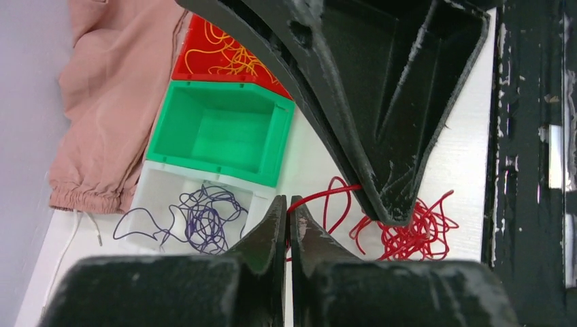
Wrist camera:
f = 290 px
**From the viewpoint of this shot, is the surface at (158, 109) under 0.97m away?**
Yes

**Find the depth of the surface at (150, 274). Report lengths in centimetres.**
3.2cm

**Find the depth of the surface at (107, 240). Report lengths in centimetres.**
49.3cm

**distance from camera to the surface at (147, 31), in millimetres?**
558mm

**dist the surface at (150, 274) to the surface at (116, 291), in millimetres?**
4mm

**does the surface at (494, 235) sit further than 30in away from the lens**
No

